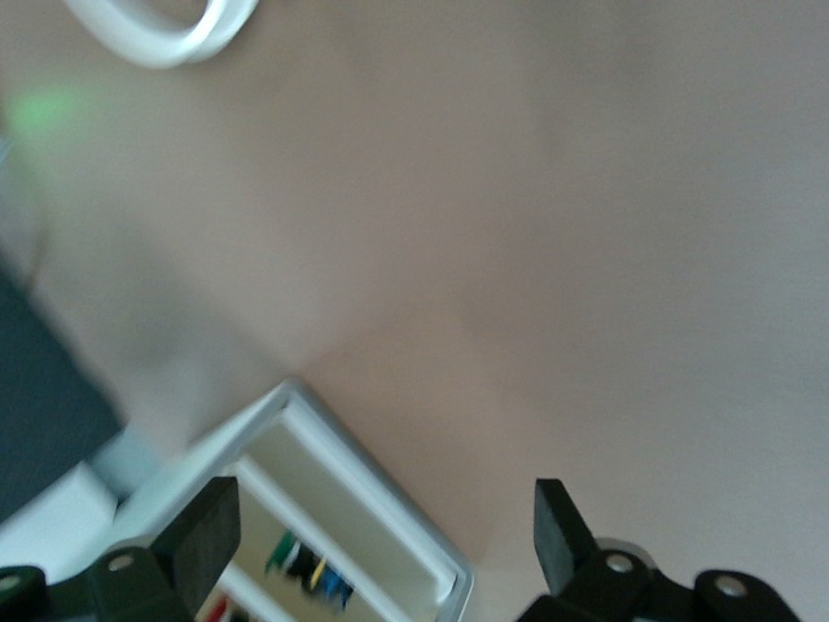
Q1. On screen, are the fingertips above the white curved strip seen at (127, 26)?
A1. No.

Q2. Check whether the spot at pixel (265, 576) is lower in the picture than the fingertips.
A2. Yes.

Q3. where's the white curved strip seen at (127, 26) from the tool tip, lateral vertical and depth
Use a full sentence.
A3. In the end effector's own frame, reaching the white curved strip seen at (127, 26) takes a move of 17.2 cm to the left, 23.0 cm up and 16.8 cm forward.

